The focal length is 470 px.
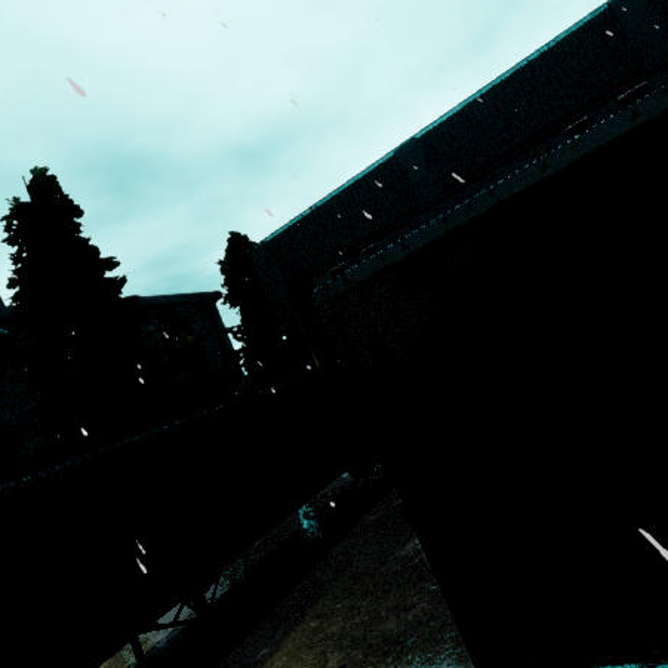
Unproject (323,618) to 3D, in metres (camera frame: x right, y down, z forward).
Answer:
(-0.10, 4.07, 7.28)

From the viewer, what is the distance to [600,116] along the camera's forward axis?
214cm

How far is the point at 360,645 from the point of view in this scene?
6090mm

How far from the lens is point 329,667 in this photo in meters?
5.97

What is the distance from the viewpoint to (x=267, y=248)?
68.9 ft

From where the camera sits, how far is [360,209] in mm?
18566

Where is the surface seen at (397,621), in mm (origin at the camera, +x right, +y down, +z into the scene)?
(838, 3545, 6188)

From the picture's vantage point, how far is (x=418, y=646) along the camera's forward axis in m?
5.47

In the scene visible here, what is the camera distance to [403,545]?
8.46 meters

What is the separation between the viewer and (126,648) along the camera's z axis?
33.8 feet

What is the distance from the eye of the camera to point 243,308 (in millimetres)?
23816

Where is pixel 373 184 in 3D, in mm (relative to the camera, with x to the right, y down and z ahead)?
(1640, -6002, 18123)
